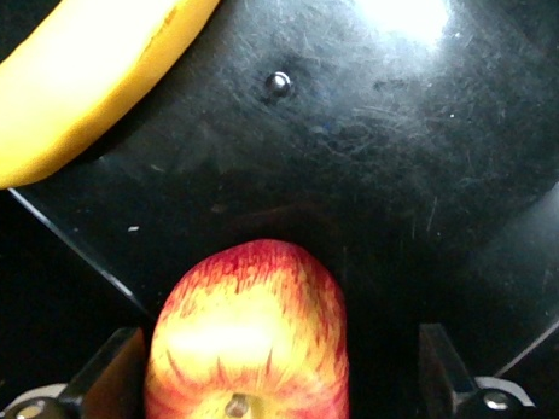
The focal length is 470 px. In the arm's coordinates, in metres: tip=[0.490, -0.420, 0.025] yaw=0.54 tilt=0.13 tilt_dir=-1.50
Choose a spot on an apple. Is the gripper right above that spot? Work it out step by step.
Apple: pixel (246, 368)
Where the gripper would land: (284, 336)
Offset right in the picture ≈ -0.006 m
Offset up in the picture ≈ 0.011 m (measured in the arm's xy plane; from this camera angle, the point appears below the landing spot)
Picture right, in the arm's axes = (cos(yaw), sin(yaw)) = (cos(0.54), sin(0.54)) = (0.858, 0.514)
Picture up, in the arm's axes = (-sin(yaw), cos(yaw)) = (-0.514, 0.858)
Move = offset right · picture right + offset up · picture up = -0.006 · (0.858, 0.514) + 0.011 · (-0.514, 0.858) = (-0.011, 0.006) m
New position = tip + move = (0.490, -0.420) + (-0.011, 0.006) = (0.479, -0.414) m
Length of the move = √((-0.011)² + 0.006²) = 0.013 m
Lined up (within 0.02 m)? 0.013 < 0.02, so yes
